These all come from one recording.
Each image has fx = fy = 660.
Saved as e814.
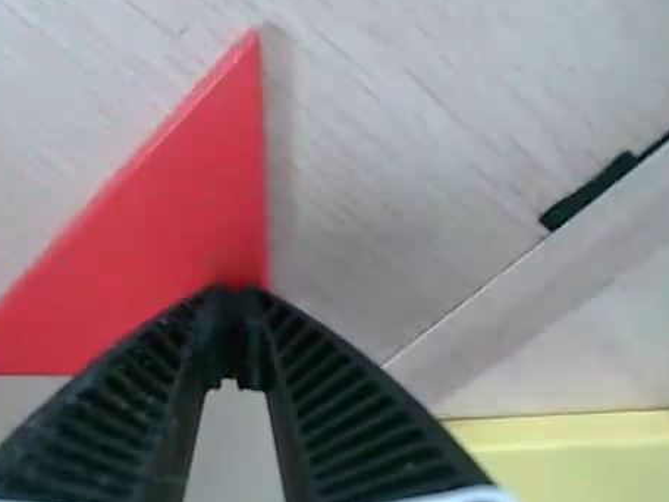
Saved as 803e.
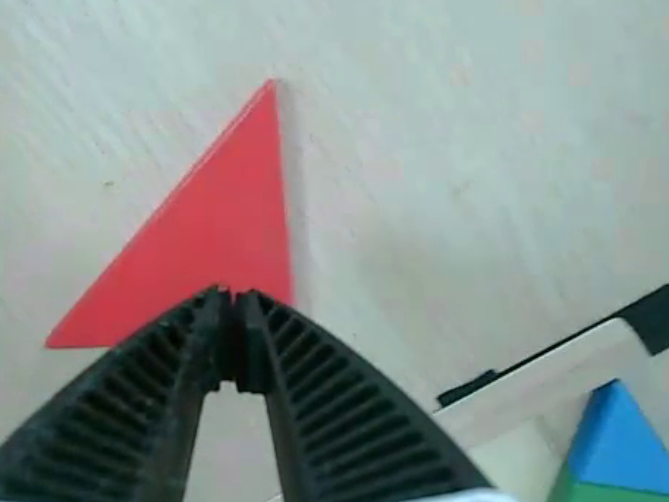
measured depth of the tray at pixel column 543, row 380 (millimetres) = 194
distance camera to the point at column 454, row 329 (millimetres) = 189
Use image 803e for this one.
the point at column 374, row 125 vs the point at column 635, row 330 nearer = point at column 374, row 125
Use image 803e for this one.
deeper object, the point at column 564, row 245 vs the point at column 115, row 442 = point at column 564, row 245
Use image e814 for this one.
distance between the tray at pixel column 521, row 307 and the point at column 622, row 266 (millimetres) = 19
